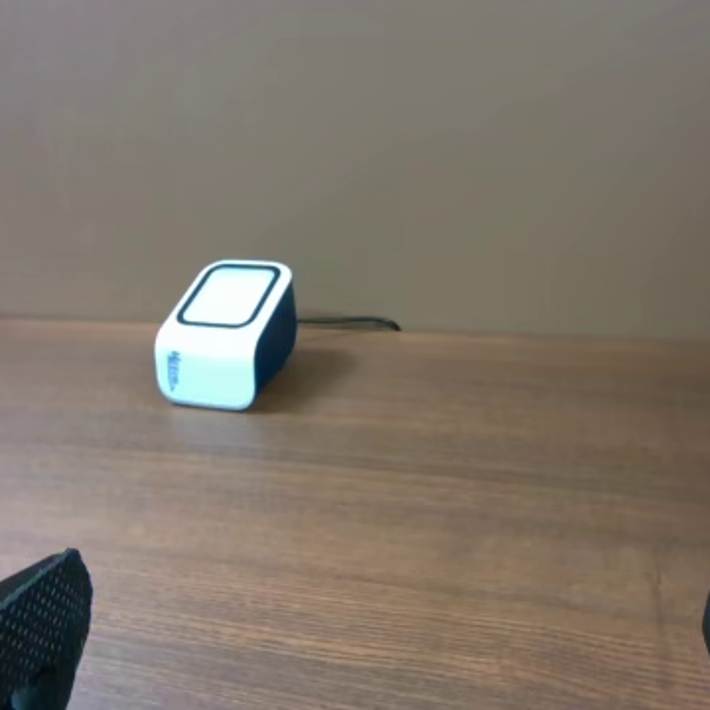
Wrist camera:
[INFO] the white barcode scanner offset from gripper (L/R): 5.3 inches left
